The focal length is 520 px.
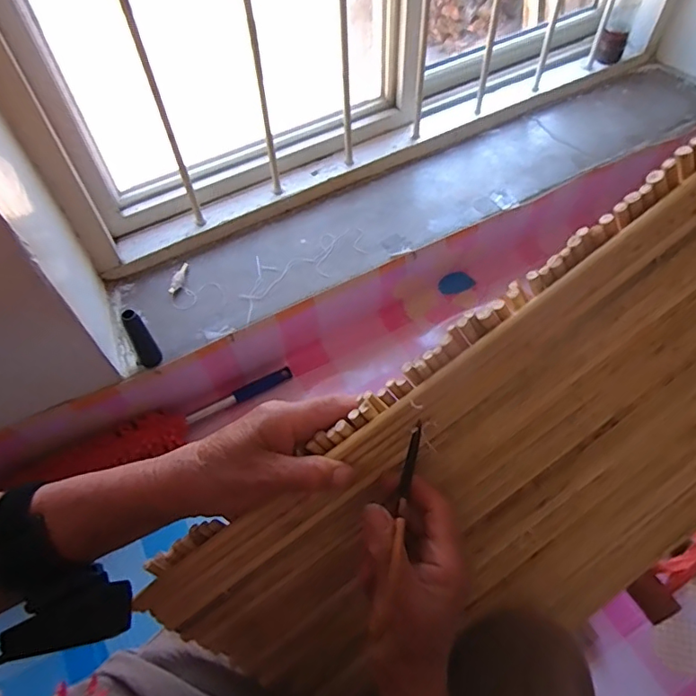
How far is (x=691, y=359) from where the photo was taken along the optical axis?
37.5cm

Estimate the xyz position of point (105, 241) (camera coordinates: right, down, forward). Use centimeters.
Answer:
(-42.3, -18.6, 91.5)

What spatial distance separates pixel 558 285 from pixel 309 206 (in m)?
0.825

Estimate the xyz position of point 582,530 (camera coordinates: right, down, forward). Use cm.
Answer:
(20.5, 16.0, 45.9)

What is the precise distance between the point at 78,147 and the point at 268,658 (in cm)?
82.0

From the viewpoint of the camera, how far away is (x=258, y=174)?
1.026 m

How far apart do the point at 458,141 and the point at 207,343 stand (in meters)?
0.700

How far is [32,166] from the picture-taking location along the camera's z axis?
0.768 metres

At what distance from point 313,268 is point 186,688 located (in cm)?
70.6

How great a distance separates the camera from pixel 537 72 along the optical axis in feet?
3.798

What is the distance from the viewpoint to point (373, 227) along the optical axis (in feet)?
3.323

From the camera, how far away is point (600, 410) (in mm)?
372

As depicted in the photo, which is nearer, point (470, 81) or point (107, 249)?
point (107, 249)

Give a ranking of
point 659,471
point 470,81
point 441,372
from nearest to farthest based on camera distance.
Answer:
point 441,372
point 659,471
point 470,81

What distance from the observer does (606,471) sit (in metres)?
0.422

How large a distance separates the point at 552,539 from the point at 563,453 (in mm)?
109

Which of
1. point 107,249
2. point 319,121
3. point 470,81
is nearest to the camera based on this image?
point 107,249

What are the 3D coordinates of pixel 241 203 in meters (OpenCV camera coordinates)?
(-0.208, -0.281, 1.023)

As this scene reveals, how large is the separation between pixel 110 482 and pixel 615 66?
1367 mm

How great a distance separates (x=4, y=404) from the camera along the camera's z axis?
2.738ft

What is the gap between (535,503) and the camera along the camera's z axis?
16.16 inches

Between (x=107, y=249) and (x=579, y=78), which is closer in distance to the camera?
(x=107, y=249)

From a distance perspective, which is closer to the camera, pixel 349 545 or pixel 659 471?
pixel 349 545
